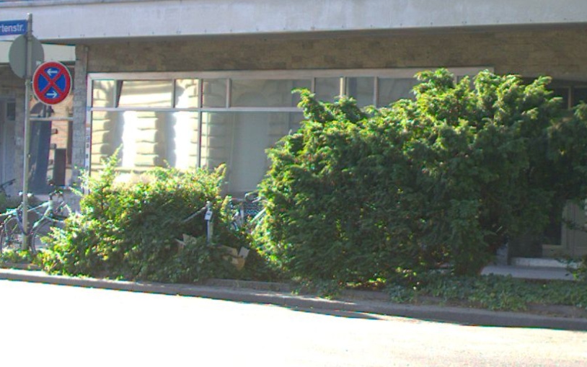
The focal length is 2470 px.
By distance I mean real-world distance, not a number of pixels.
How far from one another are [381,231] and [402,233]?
0.29 metres

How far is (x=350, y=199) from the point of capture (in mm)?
27706

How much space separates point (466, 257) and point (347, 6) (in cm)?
1076

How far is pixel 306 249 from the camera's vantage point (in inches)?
1116

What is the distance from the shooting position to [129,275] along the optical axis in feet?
102

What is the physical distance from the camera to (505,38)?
121ft

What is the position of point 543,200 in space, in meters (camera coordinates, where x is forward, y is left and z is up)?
(27.81, -2.81, -0.20)

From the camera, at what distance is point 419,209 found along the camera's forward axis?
27.0 meters

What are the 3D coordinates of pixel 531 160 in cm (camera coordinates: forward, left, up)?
(2626, -253, 24)

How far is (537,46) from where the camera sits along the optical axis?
120 ft

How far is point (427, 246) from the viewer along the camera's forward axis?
27101mm

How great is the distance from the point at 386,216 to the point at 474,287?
1.62 m

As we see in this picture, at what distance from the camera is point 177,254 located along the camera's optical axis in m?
30.3

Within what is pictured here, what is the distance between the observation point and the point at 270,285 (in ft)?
94.6

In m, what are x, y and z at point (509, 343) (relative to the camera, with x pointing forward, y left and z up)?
(20.88, -1.83, -1.34)
